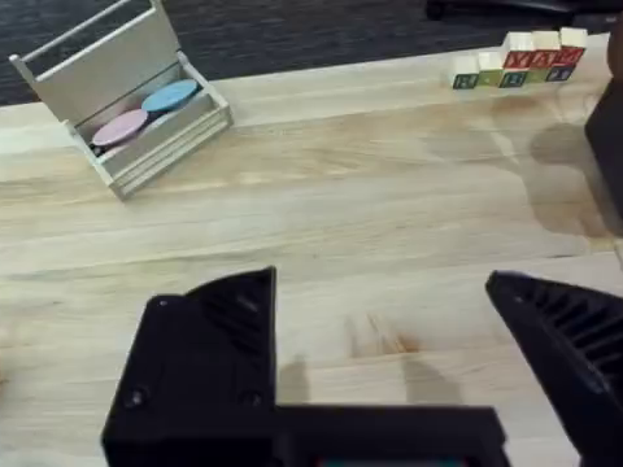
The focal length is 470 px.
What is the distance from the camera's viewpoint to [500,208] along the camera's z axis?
58.1 centimetres

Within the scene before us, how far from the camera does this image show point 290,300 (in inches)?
21.29

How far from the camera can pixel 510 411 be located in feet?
1.603

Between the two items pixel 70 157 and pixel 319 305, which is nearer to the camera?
pixel 319 305

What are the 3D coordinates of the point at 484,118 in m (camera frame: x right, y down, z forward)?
(0.224, -0.149, 0.634)

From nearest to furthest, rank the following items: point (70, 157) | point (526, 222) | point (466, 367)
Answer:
point (466, 367)
point (526, 222)
point (70, 157)

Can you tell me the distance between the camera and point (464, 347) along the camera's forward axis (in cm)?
51.6

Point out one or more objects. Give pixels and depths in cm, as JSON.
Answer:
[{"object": "grey tiered tray organiser", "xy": [120, 96], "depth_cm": 61.8}]

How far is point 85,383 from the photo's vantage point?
507mm

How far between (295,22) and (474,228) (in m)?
1.537

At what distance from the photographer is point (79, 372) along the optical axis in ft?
1.681

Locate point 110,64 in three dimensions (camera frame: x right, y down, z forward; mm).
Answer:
(-252, -213, 580)

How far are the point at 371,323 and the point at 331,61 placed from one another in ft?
4.691

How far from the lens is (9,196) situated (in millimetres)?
611

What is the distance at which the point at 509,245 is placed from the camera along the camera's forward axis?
0.561 metres

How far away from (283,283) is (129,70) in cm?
34.3

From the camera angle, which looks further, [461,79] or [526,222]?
[461,79]

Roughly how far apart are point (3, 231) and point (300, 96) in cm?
43.4
